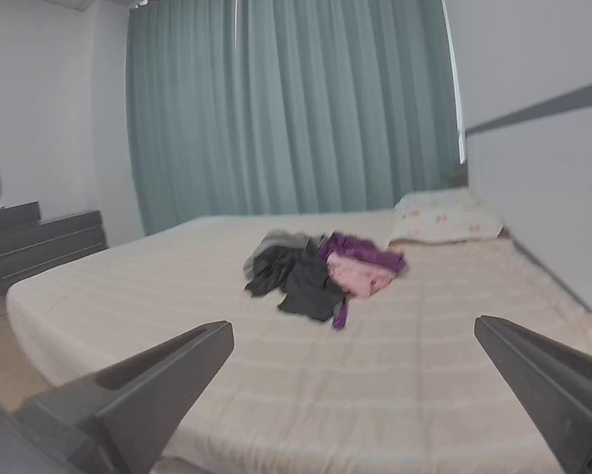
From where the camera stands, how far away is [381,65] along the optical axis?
1569 millimetres

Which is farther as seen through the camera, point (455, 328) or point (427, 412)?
point (455, 328)

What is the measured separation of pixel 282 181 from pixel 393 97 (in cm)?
107.7

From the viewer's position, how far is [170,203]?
2743 mm

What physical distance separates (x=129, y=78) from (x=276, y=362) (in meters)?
3.449

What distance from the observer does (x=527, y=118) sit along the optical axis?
0.529 m

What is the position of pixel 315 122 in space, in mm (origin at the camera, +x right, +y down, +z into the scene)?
(128, -855, 1881)

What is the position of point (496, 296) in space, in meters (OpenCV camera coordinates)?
(0.458, 0.158, 0.512)

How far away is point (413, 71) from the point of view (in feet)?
4.914

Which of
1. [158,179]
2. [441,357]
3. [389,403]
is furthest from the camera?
[158,179]

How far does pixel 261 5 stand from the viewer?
174.2 cm

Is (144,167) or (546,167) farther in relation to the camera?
(144,167)

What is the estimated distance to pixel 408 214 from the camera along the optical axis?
3.310 feet

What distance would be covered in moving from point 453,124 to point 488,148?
2.599 feet

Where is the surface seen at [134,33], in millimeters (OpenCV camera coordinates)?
(-2027, -2233, 2374)

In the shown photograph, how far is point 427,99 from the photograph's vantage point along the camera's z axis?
153.3 centimetres

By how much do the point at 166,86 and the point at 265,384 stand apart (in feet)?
9.409

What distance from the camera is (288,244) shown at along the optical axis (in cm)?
91.0

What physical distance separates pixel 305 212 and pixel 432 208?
124.2 cm

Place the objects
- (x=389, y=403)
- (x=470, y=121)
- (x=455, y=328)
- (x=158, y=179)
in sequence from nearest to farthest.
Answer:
(x=389, y=403) → (x=455, y=328) → (x=470, y=121) → (x=158, y=179)

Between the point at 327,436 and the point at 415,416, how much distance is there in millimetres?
121

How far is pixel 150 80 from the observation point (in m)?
2.420

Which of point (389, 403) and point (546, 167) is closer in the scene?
point (389, 403)
